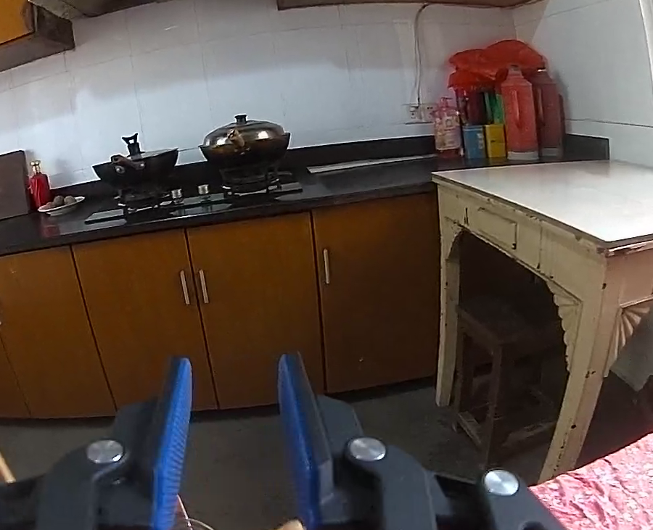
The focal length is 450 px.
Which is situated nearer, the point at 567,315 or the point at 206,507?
the point at 567,315

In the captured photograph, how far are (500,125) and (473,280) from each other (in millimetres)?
698

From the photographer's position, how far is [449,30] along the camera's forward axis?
169.6 centimetres

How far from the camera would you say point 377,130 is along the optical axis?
5.803 ft

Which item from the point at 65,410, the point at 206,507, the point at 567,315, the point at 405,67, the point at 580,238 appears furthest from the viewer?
the point at 405,67

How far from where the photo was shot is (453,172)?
123.0 centimetres

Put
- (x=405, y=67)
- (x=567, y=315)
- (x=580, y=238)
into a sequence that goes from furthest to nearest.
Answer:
(x=405, y=67) → (x=567, y=315) → (x=580, y=238)

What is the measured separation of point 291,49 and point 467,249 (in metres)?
1.02

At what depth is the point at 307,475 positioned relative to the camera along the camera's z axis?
0.244ft

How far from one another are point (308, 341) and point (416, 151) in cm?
92.6

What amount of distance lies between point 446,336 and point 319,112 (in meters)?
0.98

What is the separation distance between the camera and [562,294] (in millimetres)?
703

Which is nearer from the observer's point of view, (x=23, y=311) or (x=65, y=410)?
(x=23, y=311)

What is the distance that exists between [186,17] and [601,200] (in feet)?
5.11

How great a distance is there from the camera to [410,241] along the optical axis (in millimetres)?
1344

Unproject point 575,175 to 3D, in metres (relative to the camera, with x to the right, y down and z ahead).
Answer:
(0.697, -0.236, 1.077)

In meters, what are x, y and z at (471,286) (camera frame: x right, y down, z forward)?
(0.452, 0.067, 1.334)

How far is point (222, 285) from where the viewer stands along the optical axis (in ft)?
4.21

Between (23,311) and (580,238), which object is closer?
(580,238)

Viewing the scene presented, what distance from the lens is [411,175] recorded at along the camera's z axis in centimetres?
141.6

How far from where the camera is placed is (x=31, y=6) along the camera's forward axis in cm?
107.7

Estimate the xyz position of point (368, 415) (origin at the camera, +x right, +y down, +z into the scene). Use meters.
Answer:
(0.154, 0.500, 1.444)

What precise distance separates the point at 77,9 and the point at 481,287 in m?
1.73
